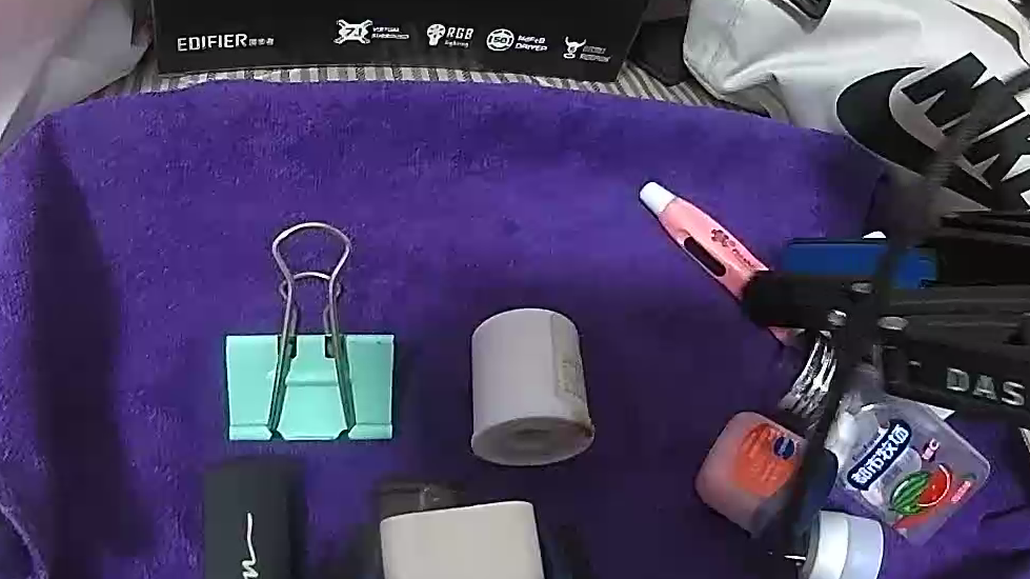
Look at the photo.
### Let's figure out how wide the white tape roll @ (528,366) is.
1.1 inches

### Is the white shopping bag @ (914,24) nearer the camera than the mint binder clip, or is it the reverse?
The mint binder clip

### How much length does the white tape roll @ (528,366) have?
1.6 inches

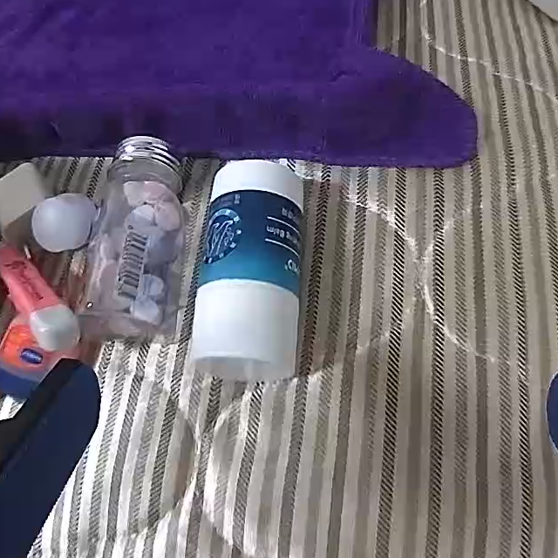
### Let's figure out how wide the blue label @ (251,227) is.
1.3 inches

